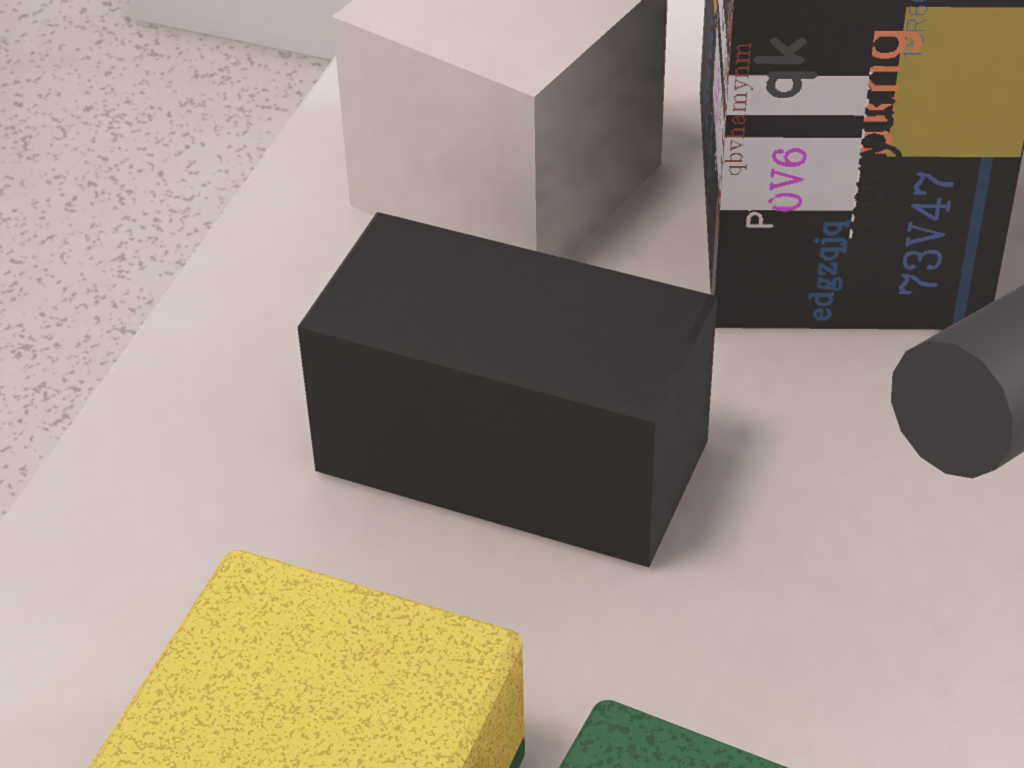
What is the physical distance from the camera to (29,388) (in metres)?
1.848

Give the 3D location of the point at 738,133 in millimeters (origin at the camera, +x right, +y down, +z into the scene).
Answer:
(52, -57, 478)

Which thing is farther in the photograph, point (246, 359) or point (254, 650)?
point (246, 359)

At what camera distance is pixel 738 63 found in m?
0.464

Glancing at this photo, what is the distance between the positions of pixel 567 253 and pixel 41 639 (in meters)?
0.170

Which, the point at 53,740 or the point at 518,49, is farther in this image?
the point at 518,49

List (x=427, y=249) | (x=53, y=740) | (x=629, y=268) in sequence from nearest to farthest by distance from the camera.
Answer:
(x=53, y=740)
(x=427, y=249)
(x=629, y=268)

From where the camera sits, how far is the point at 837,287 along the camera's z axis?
51.0cm

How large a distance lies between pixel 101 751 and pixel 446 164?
0.638ft

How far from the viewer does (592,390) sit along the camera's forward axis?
0.437 metres

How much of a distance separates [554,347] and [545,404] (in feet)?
0.044

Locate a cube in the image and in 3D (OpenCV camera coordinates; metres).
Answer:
(501,112), at (-0.003, -0.065, 0.501)

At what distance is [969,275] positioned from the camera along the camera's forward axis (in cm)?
50.6

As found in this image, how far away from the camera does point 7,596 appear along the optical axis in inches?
18.25

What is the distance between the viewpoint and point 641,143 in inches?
21.74

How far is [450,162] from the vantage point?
0.523m

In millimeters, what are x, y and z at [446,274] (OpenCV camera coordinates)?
(-15, -24, 464)

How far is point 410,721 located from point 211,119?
178.8cm
